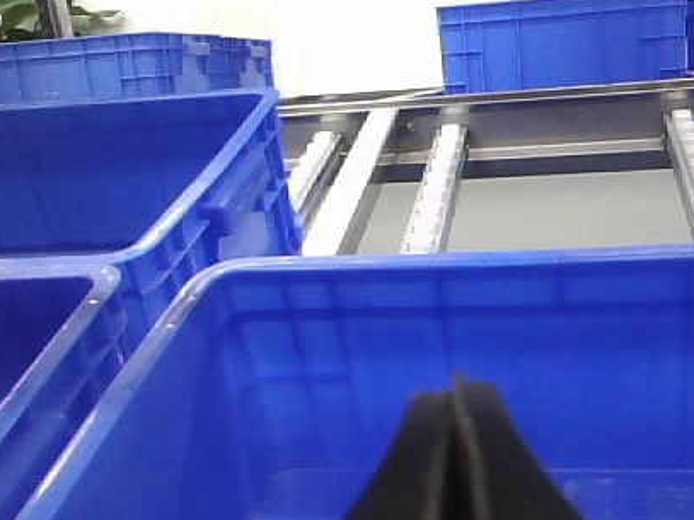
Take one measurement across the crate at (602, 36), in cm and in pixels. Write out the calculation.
Actual size ≈ 37.8 cm
Edge pixels: (443, 51), (684, 31)
Size in pixels = √((684 − 443)² + (51 − 31)²) = 242 px
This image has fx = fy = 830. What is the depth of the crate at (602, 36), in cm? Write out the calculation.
Depth = focal length × actual size ÷ size in pixels = 830 × 37.8 ÷ 242 = 129.6 cm
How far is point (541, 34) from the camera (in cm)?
132.0
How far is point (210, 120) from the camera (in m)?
0.771
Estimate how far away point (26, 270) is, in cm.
50.4
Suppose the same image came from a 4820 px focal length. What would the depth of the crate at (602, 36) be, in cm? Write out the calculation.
Depth = focal length × actual size ÷ size in pixels = 4820 × 37.8 ÷ 242 = 752.9 cm
